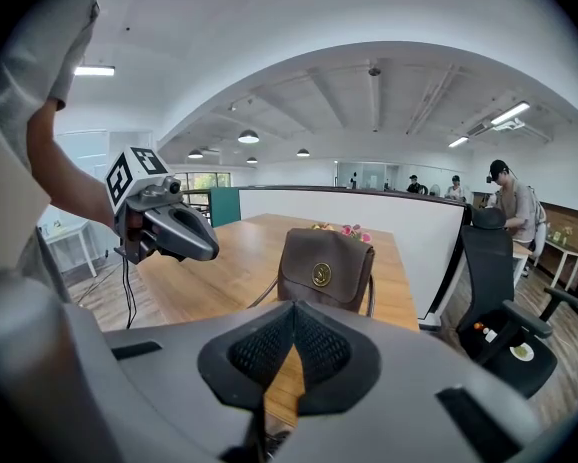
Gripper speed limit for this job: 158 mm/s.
Give me the direct distance from the point at <338, 282> to the point at <215, 97>. -> around 2.38 m
What's the distance between the point at <279, 121> and the backpack at <322, 267>? -> around 5.82 m
distance camera the backpack at <322, 267> -> around 0.26 m
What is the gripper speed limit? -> The gripper speed limit is 158 mm/s.
Camera distance of the point at <325, 271>? -> around 0.25 m
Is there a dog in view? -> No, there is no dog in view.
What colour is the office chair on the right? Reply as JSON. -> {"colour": "black"}
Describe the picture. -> A gripper's dark jaws point toward a brown bag with a round gold emblem by a wooden table in a bright office, with another hand-held gripper on the left and people in the background.
